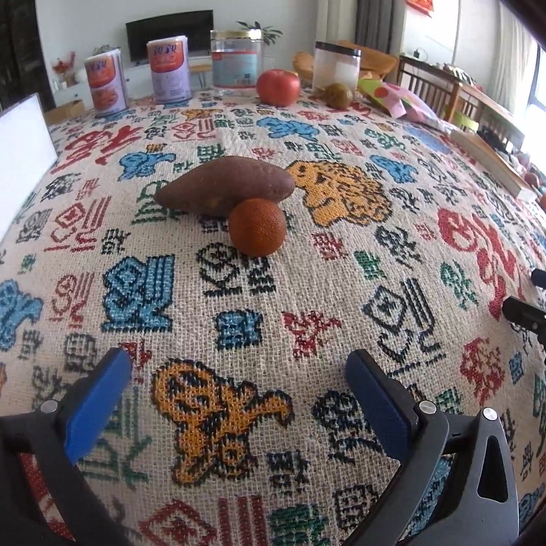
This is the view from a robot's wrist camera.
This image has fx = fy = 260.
Given the red apple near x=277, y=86 and the orange near x=256, y=225, the object that is smaller in reality is the orange.
Toward the red apple, the orange near x=256, y=225 must move in the image in this vertical direction: up.
depth from camera, the jar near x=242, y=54 vs the orange near x=256, y=225: farther
Pushing the orange near x=256, y=225 to the red apple moves it, in depth from the camera, farther
The orange near x=256, y=225 is the target; the vertical direction the jar needs to travel in the image is down.
